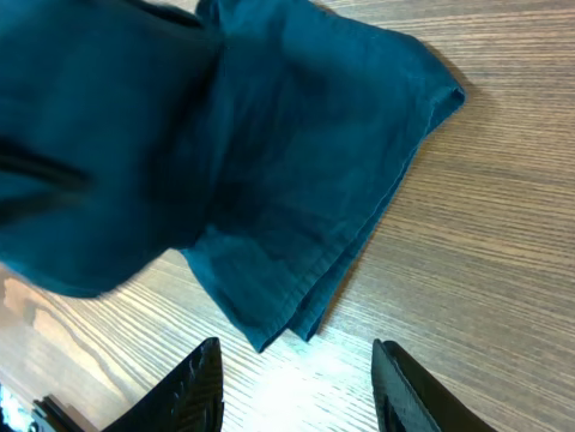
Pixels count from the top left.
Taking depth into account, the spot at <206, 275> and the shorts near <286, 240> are 94 mm apart.
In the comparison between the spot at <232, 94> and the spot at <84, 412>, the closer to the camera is the spot at <232, 94>.
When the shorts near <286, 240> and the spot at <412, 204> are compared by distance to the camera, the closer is the spot at <412, 204>.
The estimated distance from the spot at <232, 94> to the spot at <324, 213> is 131 mm.
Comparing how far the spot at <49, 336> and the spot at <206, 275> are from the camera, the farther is the spot at <49, 336>.
